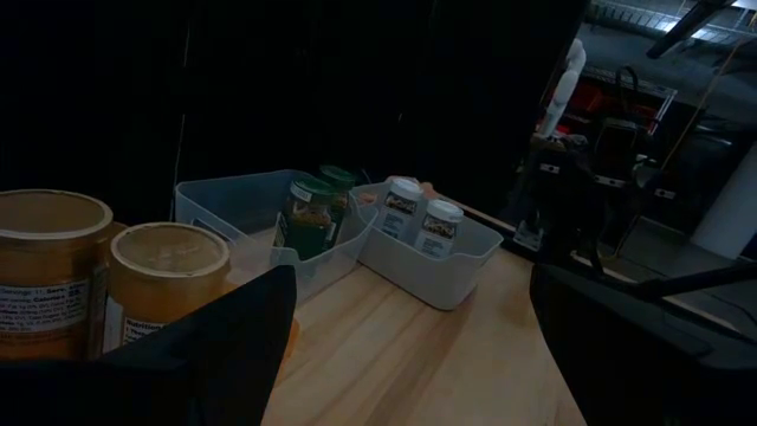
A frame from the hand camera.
**How far is the green-lidded jar at (335, 176) from where the fingertips are?**
about 0.314 metres

**Would you say the white-lidded jar at (434, 241) is left or right of the gripper?**
right

**Sideways adjustment for the round white lid at (442, 208)?**
0.061 metres to the right

**Work out how far the round white lid at (442, 208) is from the camera's viewpoint.**
about 0.450 metres

